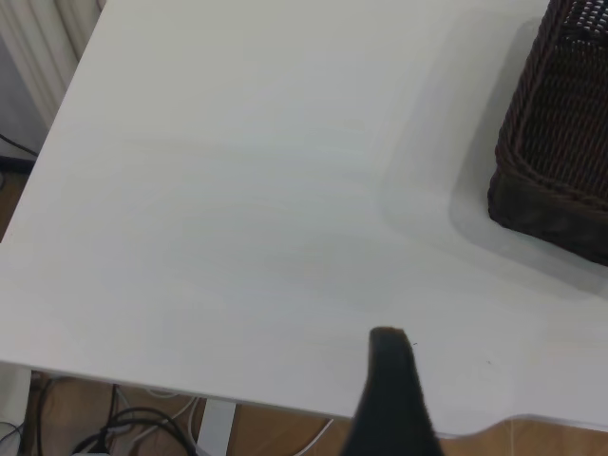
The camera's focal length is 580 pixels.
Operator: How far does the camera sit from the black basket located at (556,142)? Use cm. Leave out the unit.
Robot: 57.0
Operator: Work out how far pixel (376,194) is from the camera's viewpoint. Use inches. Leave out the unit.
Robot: 21.6
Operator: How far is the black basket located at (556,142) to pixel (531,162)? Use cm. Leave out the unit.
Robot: 3.9
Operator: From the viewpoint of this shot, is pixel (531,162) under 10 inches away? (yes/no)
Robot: no
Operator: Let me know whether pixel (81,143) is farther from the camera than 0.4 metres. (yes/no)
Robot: yes
